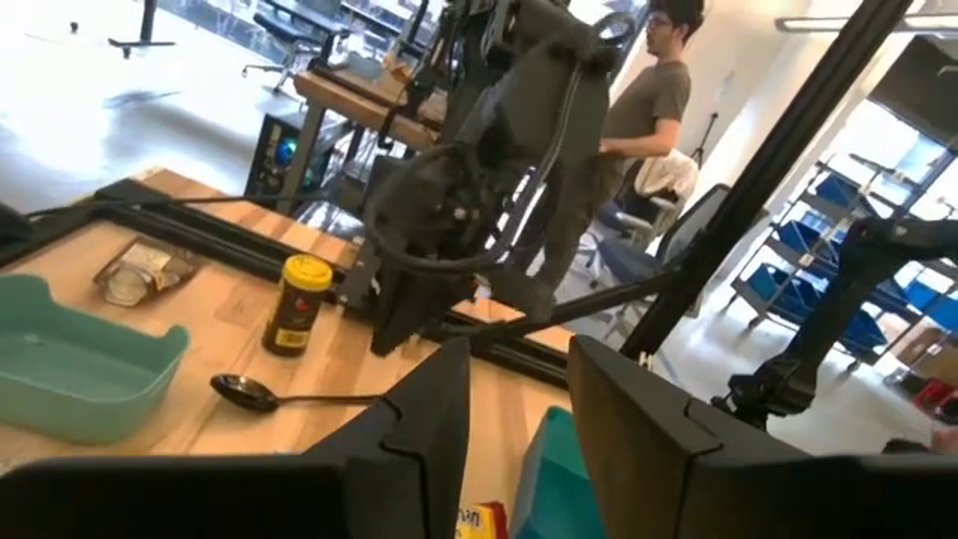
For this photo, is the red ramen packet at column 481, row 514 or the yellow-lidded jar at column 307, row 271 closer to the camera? the red ramen packet
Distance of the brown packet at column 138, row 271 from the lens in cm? 49.8 centimeters
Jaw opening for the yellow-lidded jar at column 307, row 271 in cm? 4.1 centimeters
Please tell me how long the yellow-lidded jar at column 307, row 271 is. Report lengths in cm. 11.5 centimeters
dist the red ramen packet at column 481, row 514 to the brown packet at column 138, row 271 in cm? 42.1 centimeters
